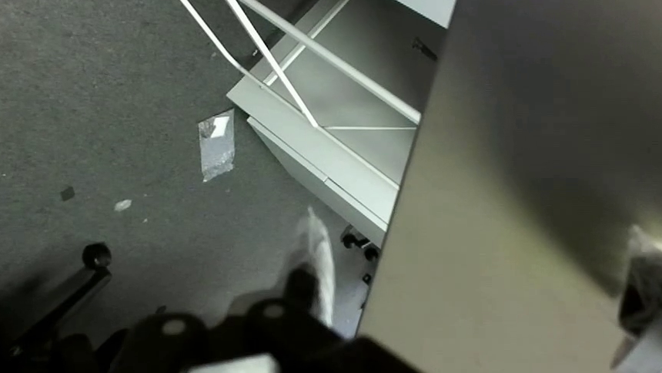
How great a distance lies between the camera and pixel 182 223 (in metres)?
1.387

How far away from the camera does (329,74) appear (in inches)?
48.01

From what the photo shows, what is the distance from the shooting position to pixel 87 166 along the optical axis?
1.083m

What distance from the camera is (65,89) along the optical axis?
0.969m

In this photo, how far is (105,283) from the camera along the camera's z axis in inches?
48.64

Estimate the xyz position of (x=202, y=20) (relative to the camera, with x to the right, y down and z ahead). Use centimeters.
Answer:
(-24.0, -31.2, 109.4)

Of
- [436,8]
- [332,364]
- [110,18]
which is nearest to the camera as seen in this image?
[332,364]

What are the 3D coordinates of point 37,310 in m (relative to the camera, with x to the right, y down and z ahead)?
(-0.608, 0.260, 1.199)

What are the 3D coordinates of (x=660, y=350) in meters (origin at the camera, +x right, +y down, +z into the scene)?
(0.072, 0.036, 0.120)

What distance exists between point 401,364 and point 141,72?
1065 mm

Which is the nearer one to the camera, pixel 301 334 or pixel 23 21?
pixel 301 334

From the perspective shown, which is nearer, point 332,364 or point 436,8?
point 332,364

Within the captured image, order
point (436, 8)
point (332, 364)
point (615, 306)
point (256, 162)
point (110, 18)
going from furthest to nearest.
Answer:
1. point (256, 162)
2. point (110, 18)
3. point (436, 8)
4. point (615, 306)
5. point (332, 364)

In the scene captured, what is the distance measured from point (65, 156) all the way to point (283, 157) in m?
0.483

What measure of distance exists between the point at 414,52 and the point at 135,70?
0.528m

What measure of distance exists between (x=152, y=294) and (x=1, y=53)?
0.765 metres

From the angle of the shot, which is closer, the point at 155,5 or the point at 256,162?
the point at 155,5

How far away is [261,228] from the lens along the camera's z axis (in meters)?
1.673

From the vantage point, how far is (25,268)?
3.632 feet

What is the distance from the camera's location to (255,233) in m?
1.670

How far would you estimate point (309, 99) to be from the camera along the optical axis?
1.219 metres

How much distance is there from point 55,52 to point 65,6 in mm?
76

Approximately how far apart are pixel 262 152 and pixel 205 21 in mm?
424
